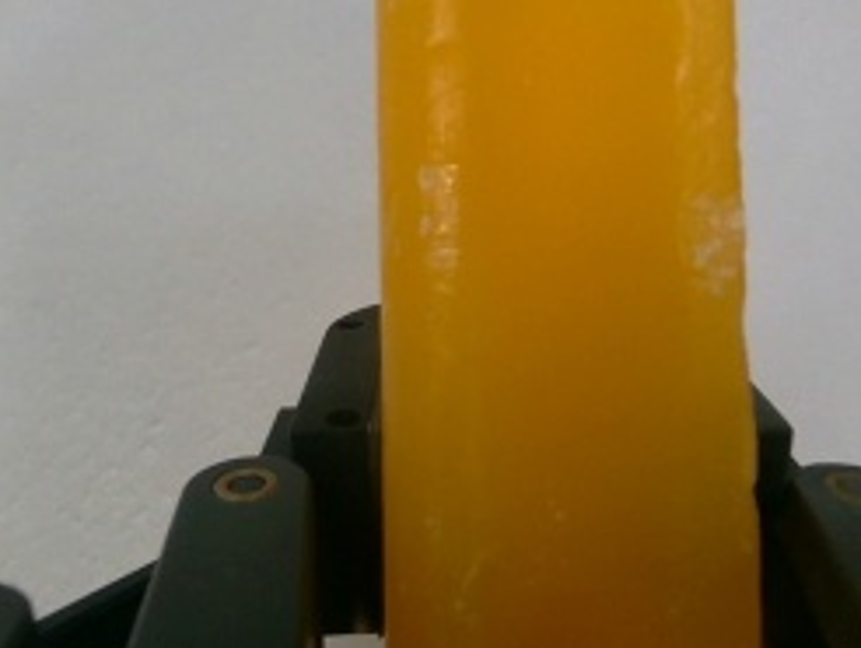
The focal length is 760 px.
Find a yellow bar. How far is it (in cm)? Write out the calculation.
Pixel: (568, 401)
Opposite edges: (382, 391), (746, 385)
Size in the image = √((746 − 382)² + (391 − 385)²) = 364 px
Physical size ≈ 3.5 cm
Depth = focal length × physical size / size in the image = 760 × 3.5 / 364 = 7.3 cm
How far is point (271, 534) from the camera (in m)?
0.069
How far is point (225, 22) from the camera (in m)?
0.151
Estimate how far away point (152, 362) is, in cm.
14.7
